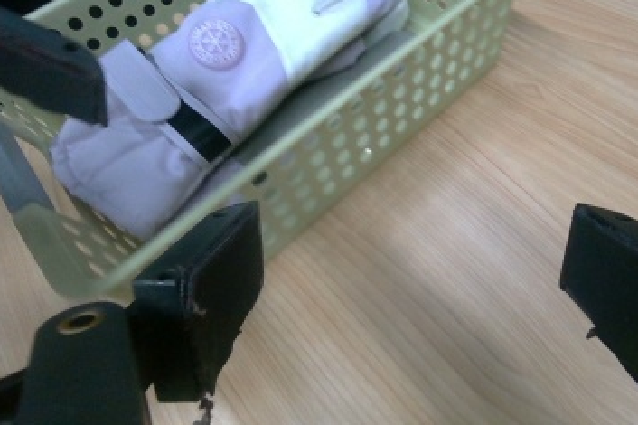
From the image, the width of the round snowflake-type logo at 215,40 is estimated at 30 millimeters.
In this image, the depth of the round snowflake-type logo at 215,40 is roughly 228 millimeters.
